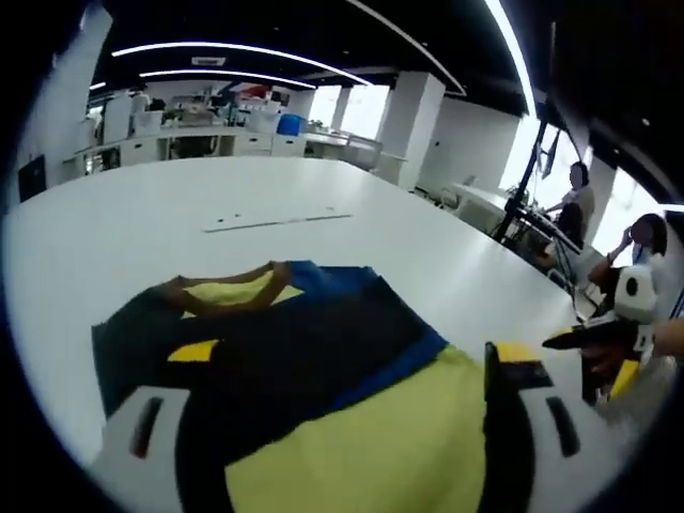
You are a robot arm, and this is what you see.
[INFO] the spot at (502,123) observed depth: 11.1 feet.
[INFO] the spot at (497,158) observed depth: 12.1 feet.
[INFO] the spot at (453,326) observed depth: 0.8 feet.
